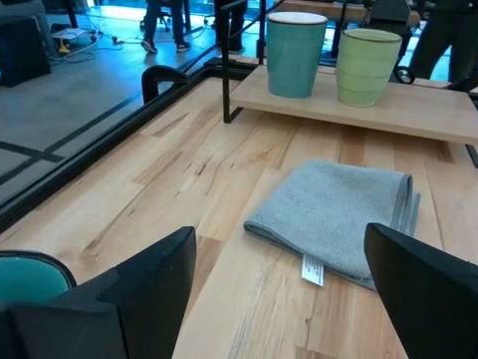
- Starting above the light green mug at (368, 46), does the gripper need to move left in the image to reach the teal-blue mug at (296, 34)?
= yes
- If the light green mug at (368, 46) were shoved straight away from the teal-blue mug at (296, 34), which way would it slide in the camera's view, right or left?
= right
